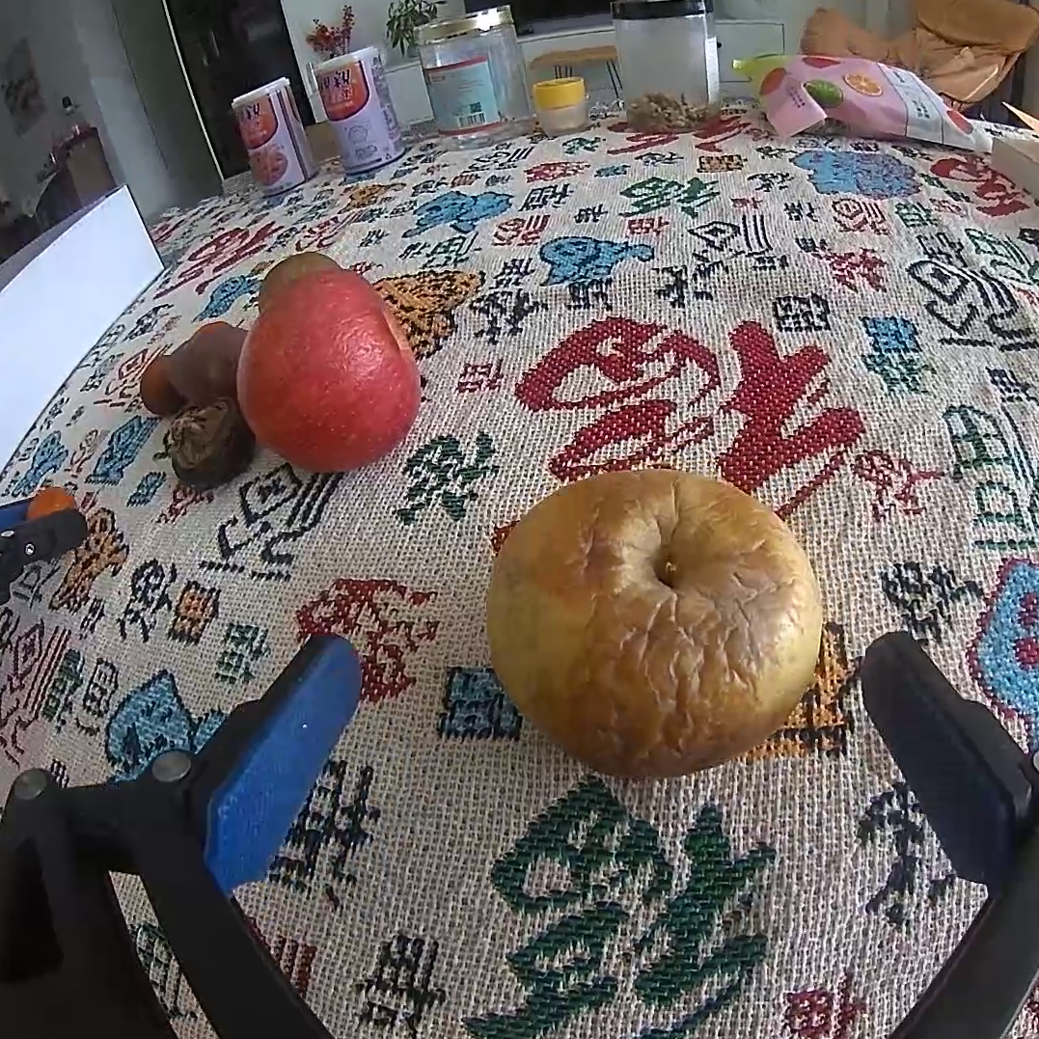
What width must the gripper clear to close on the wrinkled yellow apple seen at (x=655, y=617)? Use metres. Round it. It's about 0.06 metres across.
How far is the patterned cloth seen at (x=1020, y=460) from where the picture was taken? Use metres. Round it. 0.17 metres from the camera.
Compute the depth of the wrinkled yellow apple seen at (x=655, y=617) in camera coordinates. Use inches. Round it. Close to 4 inches.
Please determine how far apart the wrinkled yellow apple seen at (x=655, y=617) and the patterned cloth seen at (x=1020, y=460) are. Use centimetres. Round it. Somewhere around 15 centimetres.
